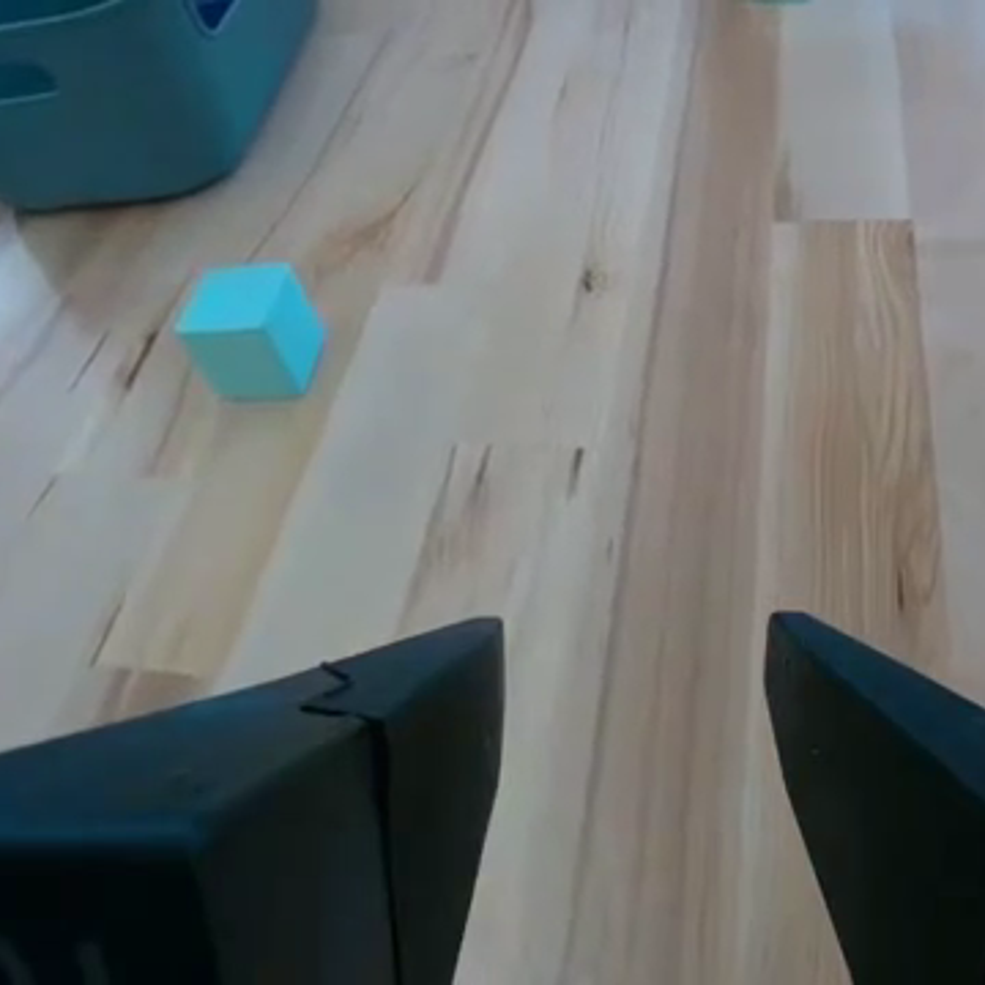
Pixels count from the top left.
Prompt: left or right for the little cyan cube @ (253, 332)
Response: left

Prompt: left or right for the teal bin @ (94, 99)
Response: left

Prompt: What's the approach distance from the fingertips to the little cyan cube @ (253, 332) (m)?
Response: 0.165 metres

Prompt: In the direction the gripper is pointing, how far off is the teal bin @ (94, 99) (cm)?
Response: 25.4 centimetres

